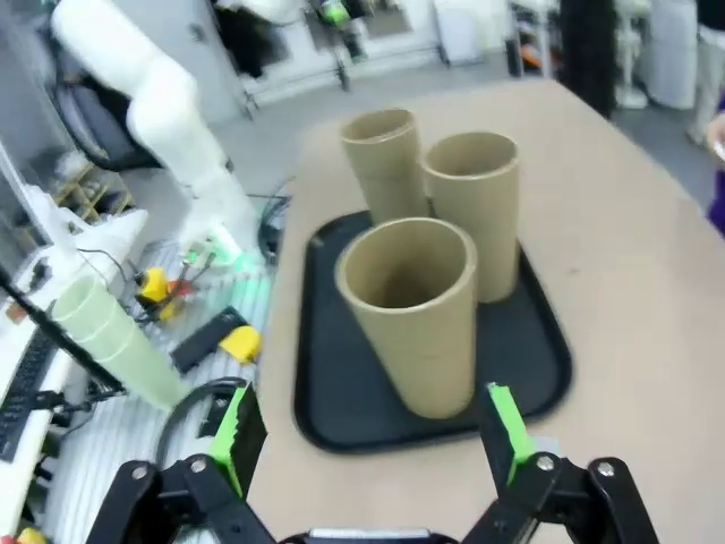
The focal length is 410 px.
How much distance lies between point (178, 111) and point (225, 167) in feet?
0.541

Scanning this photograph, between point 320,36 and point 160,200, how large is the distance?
2.117 meters

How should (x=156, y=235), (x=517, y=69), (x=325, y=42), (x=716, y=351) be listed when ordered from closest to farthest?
(x=716, y=351) < (x=156, y=235) < (x=517, y=69) < (x=325, y=42)

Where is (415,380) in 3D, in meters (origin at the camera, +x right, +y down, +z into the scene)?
(0.033, 0.069, 0.285)

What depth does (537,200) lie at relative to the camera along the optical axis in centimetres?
51.5

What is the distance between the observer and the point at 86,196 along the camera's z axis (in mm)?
2582

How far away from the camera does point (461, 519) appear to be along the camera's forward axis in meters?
0.274

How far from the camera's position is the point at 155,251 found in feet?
3.174

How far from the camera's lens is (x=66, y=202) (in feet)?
8.156

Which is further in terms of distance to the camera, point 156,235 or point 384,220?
point 156,235

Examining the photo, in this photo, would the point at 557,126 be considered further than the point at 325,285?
Yes

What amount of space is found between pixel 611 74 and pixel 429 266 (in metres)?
2.223

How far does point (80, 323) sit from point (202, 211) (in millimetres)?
369

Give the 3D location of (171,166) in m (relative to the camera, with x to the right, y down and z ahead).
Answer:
(-0.353, -0.210, 0.660)

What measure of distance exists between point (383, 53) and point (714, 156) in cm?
307.0

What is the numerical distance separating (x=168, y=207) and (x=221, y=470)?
3218mm

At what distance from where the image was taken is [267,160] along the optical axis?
290.8cm

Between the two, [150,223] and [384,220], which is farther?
[150,223]

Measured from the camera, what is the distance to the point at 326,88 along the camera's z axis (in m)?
3.793

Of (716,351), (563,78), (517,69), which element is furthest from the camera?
(517,69)

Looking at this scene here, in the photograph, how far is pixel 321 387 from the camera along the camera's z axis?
391 mm

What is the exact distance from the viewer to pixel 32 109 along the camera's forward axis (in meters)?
2.285

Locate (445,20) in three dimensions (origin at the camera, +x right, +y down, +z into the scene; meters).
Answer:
(0.730, -2.466, 3.281)
